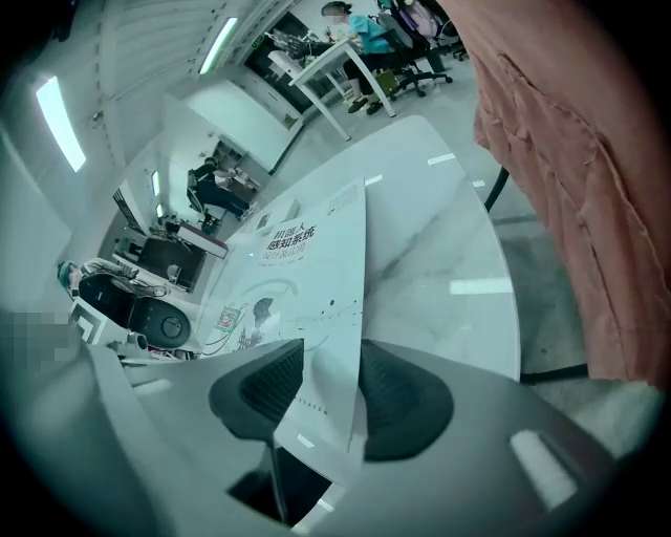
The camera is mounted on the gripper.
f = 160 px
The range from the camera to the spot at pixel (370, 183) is 0.197 m.
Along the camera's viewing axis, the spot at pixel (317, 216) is 0.204 m out.
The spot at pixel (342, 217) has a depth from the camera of 0.176 m.
